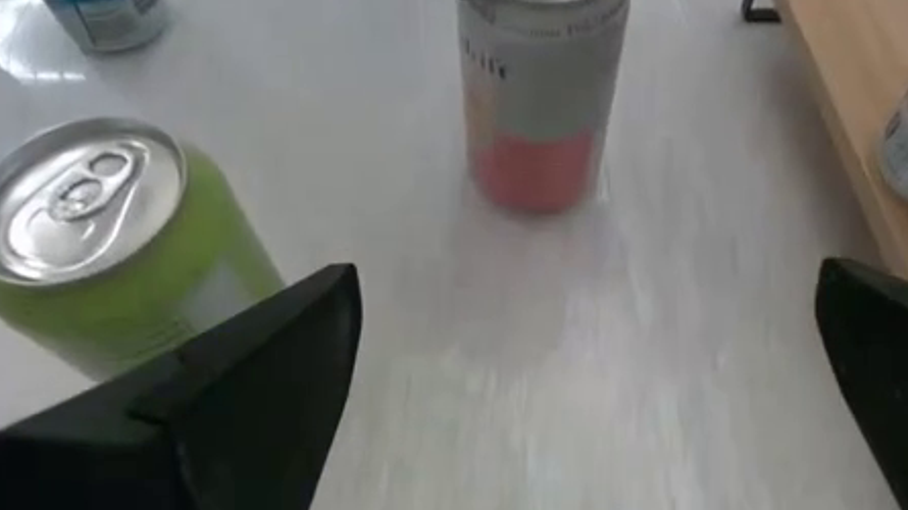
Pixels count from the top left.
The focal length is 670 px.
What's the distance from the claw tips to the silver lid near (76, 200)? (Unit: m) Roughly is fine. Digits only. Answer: 0.15
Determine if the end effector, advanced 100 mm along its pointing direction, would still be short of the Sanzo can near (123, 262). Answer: no
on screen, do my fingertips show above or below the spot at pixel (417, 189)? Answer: below
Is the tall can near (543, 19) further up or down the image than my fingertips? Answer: up
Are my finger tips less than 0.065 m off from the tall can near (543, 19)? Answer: no
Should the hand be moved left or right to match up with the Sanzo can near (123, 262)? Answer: left
